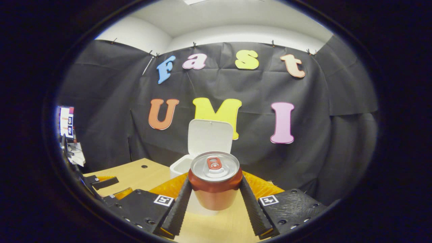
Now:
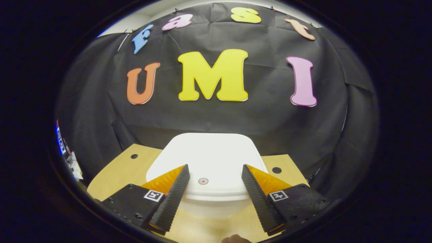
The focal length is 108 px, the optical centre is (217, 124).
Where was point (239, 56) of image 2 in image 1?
[235, 106]
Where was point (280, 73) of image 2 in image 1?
[265, 118]
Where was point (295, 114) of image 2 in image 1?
[274, 150]
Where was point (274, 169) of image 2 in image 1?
hidden
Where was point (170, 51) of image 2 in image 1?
[187, 91]
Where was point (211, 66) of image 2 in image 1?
[215, 112]
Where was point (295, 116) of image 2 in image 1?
[275, 151]
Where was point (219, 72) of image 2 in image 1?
[220, 117]
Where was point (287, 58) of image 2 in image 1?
[272, 105]
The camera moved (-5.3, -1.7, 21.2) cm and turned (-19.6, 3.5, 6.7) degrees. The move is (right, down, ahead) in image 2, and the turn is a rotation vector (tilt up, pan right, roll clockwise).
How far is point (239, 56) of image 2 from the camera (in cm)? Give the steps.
Match in image 1: (235, 106)
Lens distortion: too large to triangulate
Depth ≈ 41.1 cm
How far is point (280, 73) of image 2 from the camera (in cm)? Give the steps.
Match in image 1: (265, 118)
Lens distortion: too large to triangulate
Depth ≈ 39.5 cm
